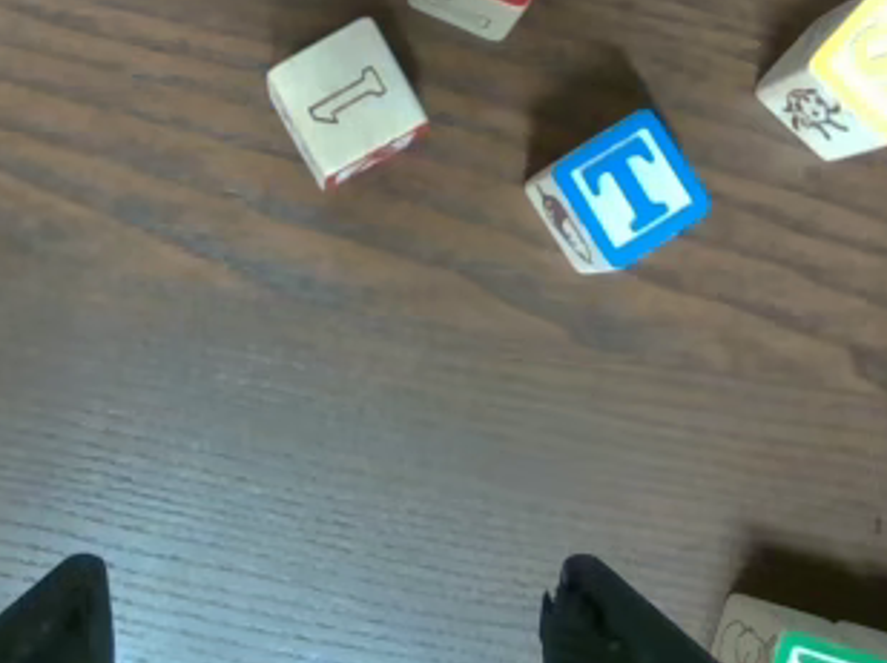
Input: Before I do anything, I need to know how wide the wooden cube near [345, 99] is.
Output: I'd estimate 3.1 cm.
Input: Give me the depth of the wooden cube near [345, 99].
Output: That's 22.6 cm.
